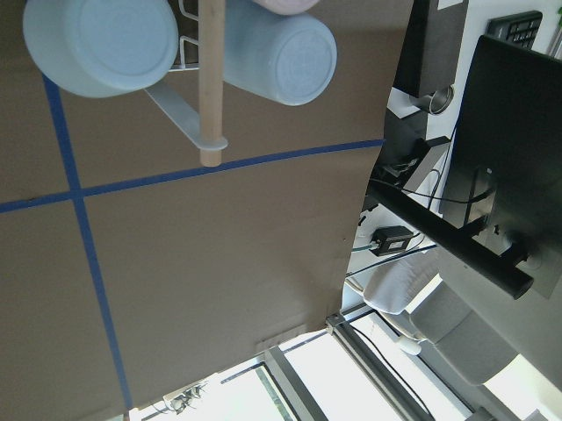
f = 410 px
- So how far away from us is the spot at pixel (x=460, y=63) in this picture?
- The depth is 75 cm.
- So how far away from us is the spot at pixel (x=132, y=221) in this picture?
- The depth is 45 cm.
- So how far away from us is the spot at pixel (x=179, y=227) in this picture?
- The depth is 49 cm.
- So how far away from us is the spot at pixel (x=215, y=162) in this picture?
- The depth is 25 cm.
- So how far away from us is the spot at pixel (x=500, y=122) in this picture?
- The depth is 54 cm.
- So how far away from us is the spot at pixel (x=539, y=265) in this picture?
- The depth is 58 cm.
